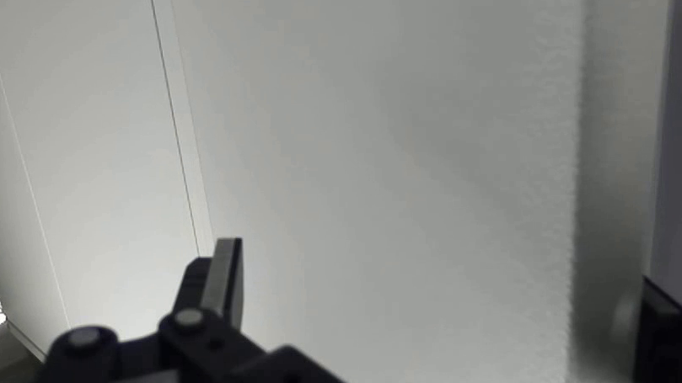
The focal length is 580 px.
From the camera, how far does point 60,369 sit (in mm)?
95

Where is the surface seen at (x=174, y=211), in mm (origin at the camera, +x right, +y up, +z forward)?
(-234, -28, 787)

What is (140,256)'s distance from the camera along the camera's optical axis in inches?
35.56

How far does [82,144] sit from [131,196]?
158 mm

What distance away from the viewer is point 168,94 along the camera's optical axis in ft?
2.313

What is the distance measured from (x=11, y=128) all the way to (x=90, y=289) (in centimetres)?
37.8

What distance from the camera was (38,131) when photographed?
1.038 meters

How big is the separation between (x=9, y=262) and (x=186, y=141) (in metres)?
1.069

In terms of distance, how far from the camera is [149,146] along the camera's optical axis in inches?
30.47

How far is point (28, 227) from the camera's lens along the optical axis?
127.0cm

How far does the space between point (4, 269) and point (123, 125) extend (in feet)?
3.363

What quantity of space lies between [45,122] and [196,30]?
548mm

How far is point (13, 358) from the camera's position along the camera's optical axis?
2.731 meters

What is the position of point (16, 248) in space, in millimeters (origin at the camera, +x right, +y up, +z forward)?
(-826, -146, 1395)

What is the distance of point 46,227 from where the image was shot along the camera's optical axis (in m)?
1.175

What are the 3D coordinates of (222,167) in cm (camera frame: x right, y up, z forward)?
(-13.8, 2.7, 65.9)

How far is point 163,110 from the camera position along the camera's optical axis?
72.1cm
